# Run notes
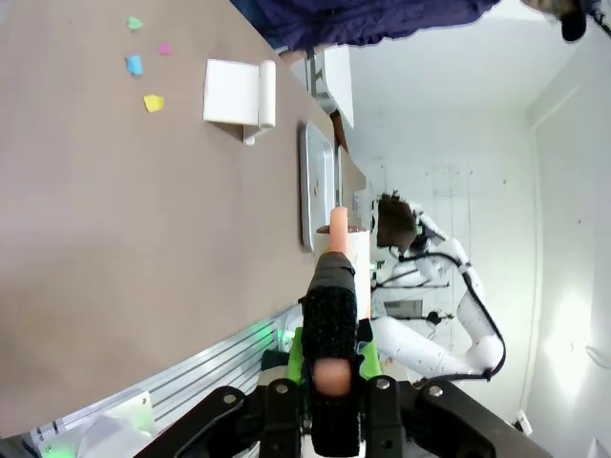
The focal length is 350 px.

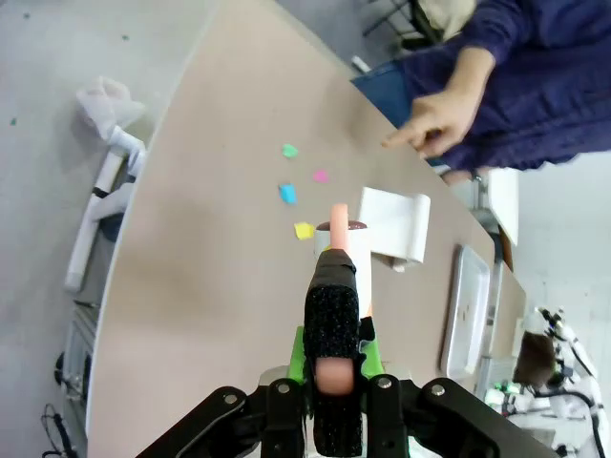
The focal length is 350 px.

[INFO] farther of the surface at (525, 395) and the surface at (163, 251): the surface at (525, 395)
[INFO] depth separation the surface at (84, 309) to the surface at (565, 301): 204.5 centimeters
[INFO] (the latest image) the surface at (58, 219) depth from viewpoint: 90.3 centimeters
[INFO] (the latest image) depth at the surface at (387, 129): 62.3 centimeters
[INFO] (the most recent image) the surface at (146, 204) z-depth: 30.9 centimeters
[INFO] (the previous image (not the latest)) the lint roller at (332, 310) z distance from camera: 11.6 centimeters
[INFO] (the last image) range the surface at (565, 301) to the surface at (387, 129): 357.6 centimeters
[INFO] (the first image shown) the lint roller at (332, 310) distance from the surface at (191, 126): 42.0 centimeters
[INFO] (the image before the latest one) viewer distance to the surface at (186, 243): 44.9 centimeters
